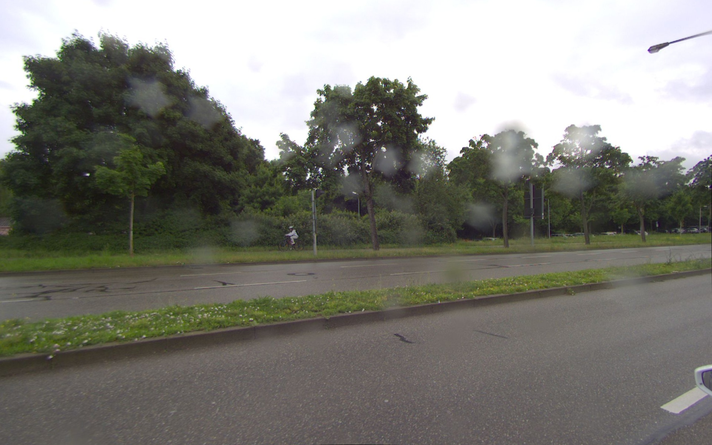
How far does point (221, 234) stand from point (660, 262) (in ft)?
71.1

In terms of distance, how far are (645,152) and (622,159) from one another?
27.3 feet

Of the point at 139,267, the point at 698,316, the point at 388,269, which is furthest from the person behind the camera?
the point at 139,267

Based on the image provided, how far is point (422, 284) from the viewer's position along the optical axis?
22.9ft

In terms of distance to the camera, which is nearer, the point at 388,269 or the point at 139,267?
the point at 388,269

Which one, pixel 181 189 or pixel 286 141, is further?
pixel 181 189

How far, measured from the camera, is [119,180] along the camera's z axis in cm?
1550

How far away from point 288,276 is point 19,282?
701 cm

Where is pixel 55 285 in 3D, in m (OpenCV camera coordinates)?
(-7.58, 1.45, 9.13)

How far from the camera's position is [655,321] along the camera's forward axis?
5724 millimetres

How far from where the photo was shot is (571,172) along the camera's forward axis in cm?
3294

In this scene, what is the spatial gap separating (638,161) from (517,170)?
22.6 metres

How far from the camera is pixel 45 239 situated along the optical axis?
1901 cm

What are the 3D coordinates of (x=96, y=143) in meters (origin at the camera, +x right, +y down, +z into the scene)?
(-12.75, -3.81, 17.77)

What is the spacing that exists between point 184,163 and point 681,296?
22.3m

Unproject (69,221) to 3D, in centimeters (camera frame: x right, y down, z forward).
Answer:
(-1657, -20, 2096)

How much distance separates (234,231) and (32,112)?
37.9ft

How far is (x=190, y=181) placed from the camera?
22408 millimetres

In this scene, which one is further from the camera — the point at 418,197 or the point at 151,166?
the point at 418,197

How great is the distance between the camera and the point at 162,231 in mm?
21257

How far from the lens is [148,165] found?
16182mm

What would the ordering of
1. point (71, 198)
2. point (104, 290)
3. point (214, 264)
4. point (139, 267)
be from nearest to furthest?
point (104, 290)
point (139, 267)
point (214, 264)
point (71, 198)

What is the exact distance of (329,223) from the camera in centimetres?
2736
